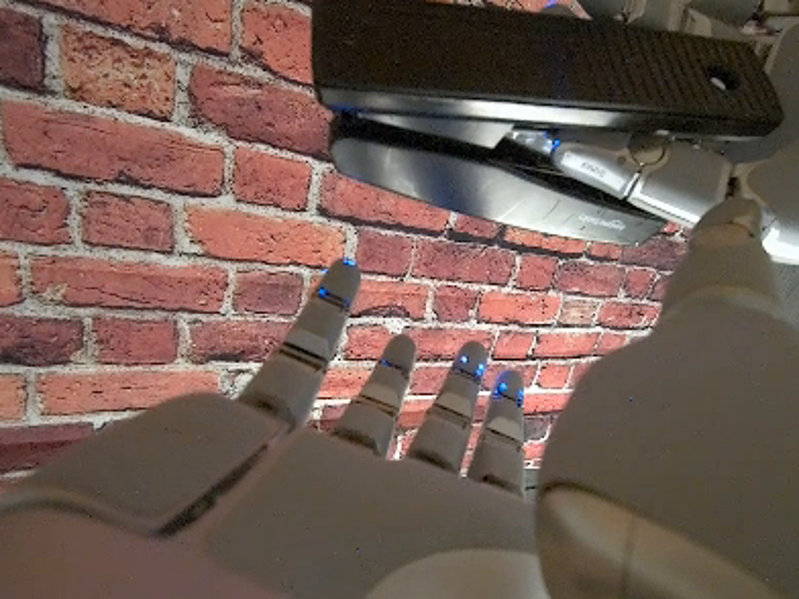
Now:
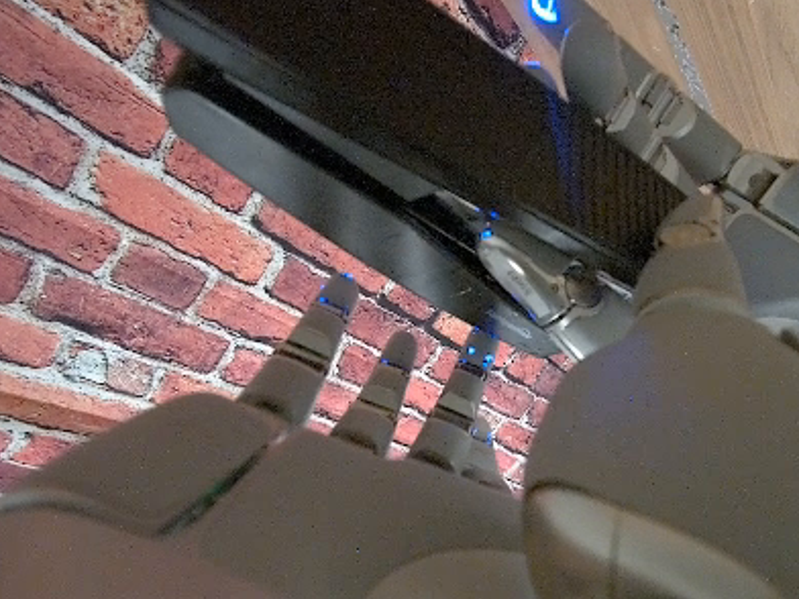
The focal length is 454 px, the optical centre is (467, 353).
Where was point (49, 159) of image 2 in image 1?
[154, 232]
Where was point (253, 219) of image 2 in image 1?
[319, 209]
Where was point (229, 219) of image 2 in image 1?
[300, 218]
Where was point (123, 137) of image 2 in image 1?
[195, 186]
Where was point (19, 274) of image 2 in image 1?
[171, 334]
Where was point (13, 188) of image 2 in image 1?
[139, 268]
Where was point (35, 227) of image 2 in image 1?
[166, 292]
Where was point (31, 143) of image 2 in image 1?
[137, 225]
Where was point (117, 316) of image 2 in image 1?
[250, 339]
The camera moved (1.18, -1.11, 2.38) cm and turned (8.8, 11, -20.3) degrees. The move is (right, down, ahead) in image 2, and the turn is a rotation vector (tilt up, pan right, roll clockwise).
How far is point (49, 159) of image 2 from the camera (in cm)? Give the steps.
Match in image 1: (154, 232)
Lens distortion: small, but non-square pixels can throw off triangulation
Depth by eye: about 43.5 cm
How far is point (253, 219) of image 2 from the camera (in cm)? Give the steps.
Match in image 1: (319, 209)
Lens distortion: small, but non-square pixels can throw off triangulation
Depth by eye: about 53.7 cm
